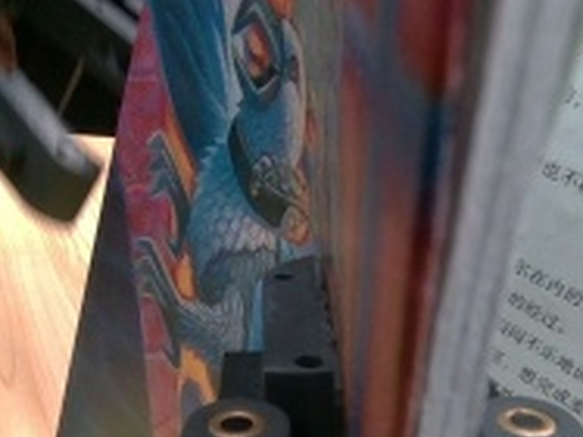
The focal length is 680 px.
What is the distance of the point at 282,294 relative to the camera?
9.6 centimetres

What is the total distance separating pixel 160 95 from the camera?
0.471 feet

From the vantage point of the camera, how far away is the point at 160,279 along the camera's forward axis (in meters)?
0.160

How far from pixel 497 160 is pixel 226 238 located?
0.095 m

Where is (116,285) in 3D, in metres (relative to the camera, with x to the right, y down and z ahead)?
(-0.045, 0.017, 0.173)

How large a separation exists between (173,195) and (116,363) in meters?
0.059

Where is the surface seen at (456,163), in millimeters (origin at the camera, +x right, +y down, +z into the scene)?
(11, -4, 46)

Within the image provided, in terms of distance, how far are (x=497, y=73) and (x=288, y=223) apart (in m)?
0.077

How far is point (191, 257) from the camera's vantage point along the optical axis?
14.8 cm

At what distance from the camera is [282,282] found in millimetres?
101

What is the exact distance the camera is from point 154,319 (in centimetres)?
16.5

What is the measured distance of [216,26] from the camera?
0.124 meters

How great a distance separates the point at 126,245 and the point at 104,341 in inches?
1.28

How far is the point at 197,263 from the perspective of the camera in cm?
14.6

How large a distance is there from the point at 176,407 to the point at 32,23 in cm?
15.3

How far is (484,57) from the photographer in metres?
0.043

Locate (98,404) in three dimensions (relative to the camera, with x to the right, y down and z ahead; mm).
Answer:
(-56, 54, 192)
